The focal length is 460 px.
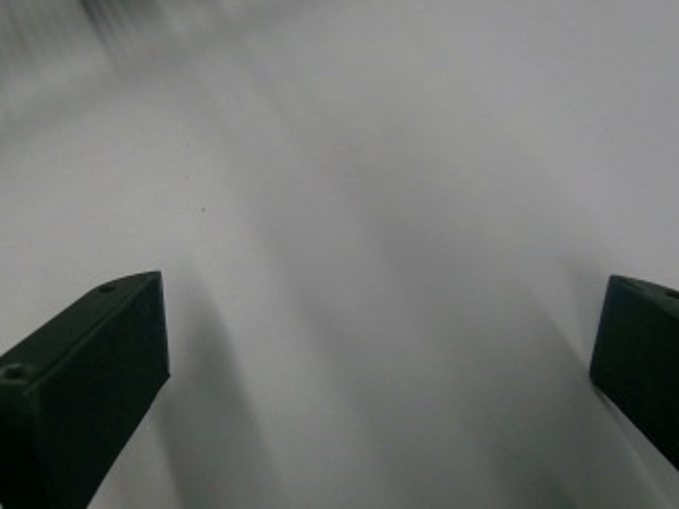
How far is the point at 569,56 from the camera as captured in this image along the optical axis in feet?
0.46

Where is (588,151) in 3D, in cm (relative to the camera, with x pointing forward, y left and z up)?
(12.7, -6.8, 2.8)

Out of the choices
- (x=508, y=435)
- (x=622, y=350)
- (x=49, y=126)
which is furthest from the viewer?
(x=49, y=126)

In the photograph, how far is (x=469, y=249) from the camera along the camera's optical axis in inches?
4.61

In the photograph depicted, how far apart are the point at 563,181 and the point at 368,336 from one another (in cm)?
6.7

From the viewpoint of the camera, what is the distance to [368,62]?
0.14m

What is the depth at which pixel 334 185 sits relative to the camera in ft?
0.41

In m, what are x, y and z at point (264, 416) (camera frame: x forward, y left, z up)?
(0.103, 0.017, -0.036)

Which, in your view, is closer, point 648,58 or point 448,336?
point 448,336

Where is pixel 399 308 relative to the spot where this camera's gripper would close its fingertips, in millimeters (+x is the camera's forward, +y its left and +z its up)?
(-1, -8, -7)

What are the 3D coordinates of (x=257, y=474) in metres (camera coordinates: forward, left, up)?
(0.099, 0.018, -0.047)

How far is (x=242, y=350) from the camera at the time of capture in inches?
4.28

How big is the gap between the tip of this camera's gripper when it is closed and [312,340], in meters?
0.02

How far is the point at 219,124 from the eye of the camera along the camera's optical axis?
0.13 metres

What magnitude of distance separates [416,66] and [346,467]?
0.11 metres

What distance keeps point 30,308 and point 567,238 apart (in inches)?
5.28

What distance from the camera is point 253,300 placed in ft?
0.37

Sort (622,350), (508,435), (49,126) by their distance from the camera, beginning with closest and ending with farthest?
1. (622,350)
2. (508,435)
3. (49,126)

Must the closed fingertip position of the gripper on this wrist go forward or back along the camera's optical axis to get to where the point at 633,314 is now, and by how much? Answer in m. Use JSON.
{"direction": "back", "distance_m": 0.034}

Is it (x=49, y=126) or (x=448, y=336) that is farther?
(x=49, y=126)

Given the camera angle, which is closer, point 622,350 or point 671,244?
point 622,350

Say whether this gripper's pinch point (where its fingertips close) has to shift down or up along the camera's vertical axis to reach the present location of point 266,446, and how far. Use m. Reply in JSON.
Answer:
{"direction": "down", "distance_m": 0.036}

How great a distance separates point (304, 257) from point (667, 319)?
0.248ft

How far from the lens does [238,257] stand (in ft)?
0.39

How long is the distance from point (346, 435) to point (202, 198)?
0.07 metres

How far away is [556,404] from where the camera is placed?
103 millimetres

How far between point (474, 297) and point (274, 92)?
82 mm
